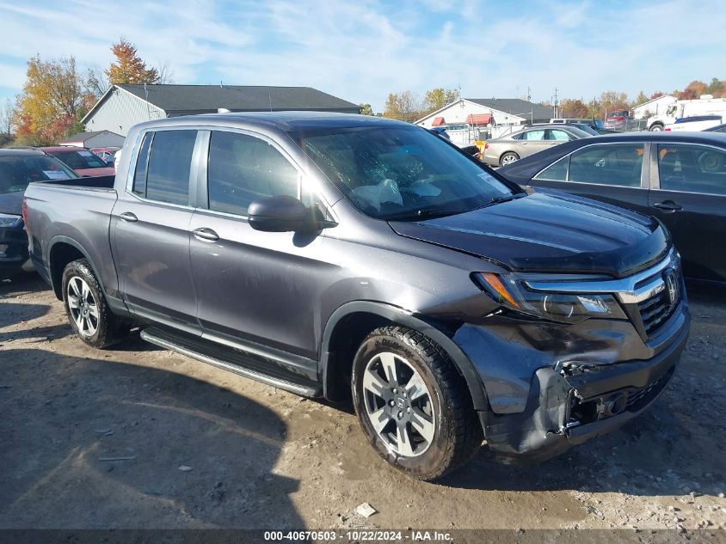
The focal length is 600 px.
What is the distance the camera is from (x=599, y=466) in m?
3.19

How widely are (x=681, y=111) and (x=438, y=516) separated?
41.7 m

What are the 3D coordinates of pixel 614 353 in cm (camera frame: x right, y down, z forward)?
(114, 37, 270)

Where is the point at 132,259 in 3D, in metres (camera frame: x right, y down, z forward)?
(-1.72, -0.09, 4.44)

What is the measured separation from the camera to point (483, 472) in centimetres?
320

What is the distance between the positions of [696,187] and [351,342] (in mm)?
3956

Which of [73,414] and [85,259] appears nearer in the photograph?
[73,414]

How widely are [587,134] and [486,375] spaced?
18741 mm

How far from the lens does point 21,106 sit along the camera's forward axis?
71.7 m

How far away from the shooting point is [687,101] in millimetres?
40548

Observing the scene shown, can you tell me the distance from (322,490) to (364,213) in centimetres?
148

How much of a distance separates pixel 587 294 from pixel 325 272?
1.33 m

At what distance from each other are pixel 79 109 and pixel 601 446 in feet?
252

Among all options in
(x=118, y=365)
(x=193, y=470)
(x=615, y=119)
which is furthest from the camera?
(x=615, y=119)

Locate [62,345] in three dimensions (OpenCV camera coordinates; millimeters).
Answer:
(-2722, 662, 5392)

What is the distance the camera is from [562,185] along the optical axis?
6185 millimetres

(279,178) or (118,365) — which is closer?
(279,178)

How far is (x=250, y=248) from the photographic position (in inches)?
141

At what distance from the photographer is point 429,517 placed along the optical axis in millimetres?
2864

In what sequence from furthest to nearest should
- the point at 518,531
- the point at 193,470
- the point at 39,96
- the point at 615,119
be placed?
the point at 39,96 > the point at 615,119 > the point at 193,470 > the point at 518,531

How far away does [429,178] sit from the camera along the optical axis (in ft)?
12.5

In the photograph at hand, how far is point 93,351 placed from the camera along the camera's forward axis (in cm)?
519

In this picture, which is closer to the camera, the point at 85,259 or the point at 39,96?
the point at 85,259
